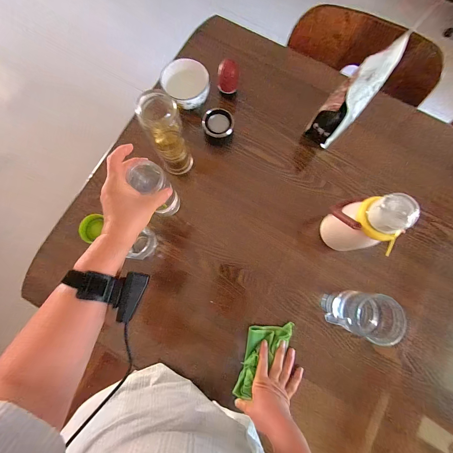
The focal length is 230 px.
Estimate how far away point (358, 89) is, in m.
0.441
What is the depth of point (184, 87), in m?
0.539
